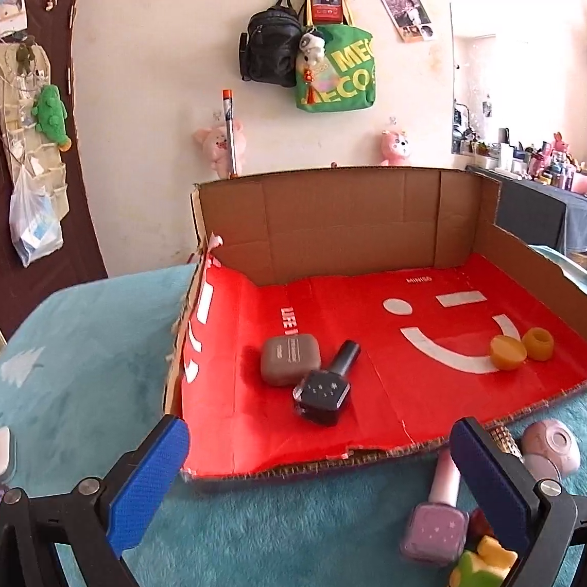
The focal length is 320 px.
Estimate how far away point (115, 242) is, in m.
1.232
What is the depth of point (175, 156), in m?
1.084
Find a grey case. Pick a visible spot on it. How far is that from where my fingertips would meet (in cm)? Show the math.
Where the fingertips would meet: pixel (316, 411), depth ≈ 13.1 cm
Grey case: pixel (289, 357), depth ≈ 24.8 cm
Ahead = object depth - fingertip depth = 24.8 - 13.1 = 11.7 cm
Right of the fingertips ≈ -2.2 cm
Down from the fingertips ≈ -1.2 cm
Total distance = √(ahead² + right² + down²) = √(11.7² + (-2.2)² + (-1.2)²) = 12.0 cm
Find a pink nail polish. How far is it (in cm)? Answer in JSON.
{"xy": [435, 517], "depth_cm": 14.4}
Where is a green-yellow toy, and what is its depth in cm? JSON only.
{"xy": [477, 579], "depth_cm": 9.9}
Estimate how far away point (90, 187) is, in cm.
104.4
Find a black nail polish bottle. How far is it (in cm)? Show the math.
Position in the image: (326, 389)
Edges: (311, 371), (349, 389)
Size in pixels = √((349 - 311)² + (389 - 371)²) = 42 px
Real size ≈ 3.1 cm
Depth = focal length × real size / size in pixels = 320 × 3.1 / 42 = 23.6 cm
